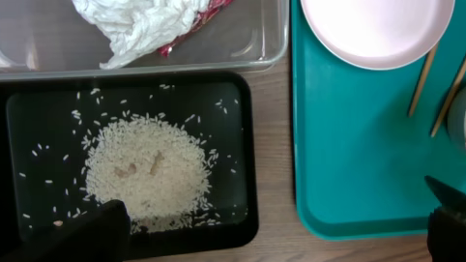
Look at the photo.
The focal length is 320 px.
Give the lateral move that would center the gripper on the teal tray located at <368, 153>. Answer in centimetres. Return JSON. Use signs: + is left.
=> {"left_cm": -10.9}
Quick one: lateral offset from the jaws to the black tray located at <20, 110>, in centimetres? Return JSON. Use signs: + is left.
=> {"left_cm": 27.6}
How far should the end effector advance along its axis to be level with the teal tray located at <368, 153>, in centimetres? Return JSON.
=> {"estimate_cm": 25.1}
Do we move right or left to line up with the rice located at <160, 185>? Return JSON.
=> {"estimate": "left"}
